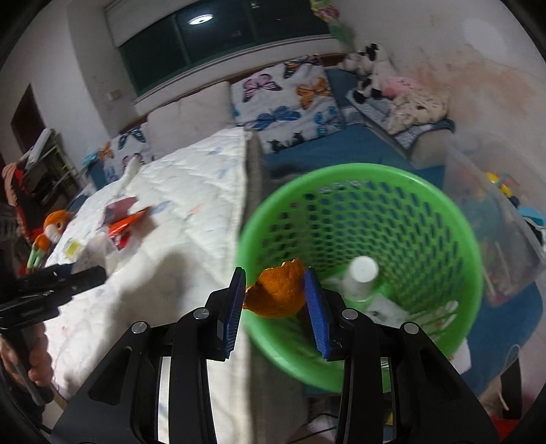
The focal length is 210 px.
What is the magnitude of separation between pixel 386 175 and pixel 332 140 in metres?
0.862

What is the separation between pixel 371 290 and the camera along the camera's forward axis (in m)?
0.342

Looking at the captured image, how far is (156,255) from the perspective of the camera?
258 mm

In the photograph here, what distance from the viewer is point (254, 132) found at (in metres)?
0.510

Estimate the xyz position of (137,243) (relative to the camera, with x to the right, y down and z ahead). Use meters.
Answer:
(-0.224, 0.038, 0.288)

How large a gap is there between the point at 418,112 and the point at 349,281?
0.690 metres

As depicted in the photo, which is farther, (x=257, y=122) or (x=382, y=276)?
(x=257, y=122)

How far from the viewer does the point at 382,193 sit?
0.895 ft

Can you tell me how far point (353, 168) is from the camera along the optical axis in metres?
0.267

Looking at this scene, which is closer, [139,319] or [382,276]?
[139,319]

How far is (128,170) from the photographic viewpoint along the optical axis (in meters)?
0.531

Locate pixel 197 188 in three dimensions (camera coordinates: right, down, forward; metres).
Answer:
(-0.138, -0.058, 0.356)

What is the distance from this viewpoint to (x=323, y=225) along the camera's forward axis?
12.76 inches

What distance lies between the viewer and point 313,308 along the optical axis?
9.2 centimetres

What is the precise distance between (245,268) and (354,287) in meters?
0.222

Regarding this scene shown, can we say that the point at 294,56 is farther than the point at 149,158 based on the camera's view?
Yes

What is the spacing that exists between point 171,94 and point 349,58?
1.606 meters
